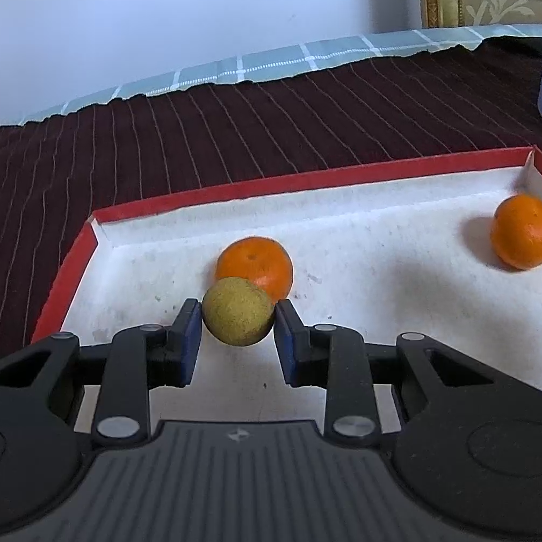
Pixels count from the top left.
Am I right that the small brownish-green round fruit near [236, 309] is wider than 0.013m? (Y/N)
Y

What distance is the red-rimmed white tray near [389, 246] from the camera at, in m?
0.23m

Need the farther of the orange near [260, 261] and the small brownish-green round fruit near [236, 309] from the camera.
the orange

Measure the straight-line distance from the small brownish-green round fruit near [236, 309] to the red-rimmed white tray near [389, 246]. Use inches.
5in

